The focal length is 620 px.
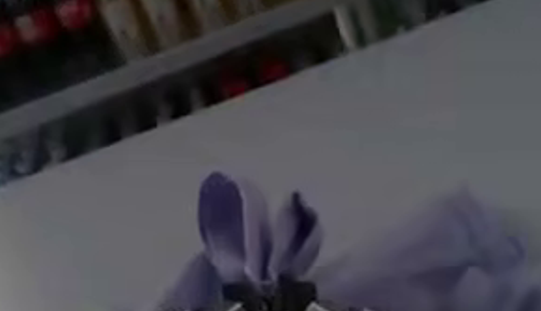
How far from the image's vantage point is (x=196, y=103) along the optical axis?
47.57 inches

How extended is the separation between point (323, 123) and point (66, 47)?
712mm

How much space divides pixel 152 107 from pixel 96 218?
2.798 feet

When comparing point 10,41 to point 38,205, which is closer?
point 38,205

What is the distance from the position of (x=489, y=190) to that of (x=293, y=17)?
77.2cm

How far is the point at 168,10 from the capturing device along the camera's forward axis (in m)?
1.038

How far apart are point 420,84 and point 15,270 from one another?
32.3 centimetres

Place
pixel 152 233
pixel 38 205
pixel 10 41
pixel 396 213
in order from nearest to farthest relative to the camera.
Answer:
pixel 396 213, pixel 152 233, pixel 38 205, pixel 10 41

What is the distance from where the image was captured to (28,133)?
129.7 centimetres

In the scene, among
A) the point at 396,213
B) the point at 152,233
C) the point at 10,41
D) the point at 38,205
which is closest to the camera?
the point at 396,213

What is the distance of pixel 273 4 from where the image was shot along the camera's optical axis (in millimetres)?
1082

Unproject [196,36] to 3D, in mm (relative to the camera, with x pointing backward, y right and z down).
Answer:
(-1076, -131, -210)

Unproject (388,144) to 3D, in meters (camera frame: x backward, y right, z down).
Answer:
(-0.412, 0.077, -0.008)

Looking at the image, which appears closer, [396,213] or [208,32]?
[396,213]

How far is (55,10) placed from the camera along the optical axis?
1.008 metres

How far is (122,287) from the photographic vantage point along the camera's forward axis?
36.5cm

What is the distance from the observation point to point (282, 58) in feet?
4.090

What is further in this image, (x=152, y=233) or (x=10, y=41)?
(x=10, y=41)

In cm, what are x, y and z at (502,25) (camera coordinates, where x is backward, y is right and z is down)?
(-51.8, 19.1, -10.8)

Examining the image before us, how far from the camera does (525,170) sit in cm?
34.7

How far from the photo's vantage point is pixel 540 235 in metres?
0.301

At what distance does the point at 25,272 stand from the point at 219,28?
2.382 ft

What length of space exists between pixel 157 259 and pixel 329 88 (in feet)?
0.711
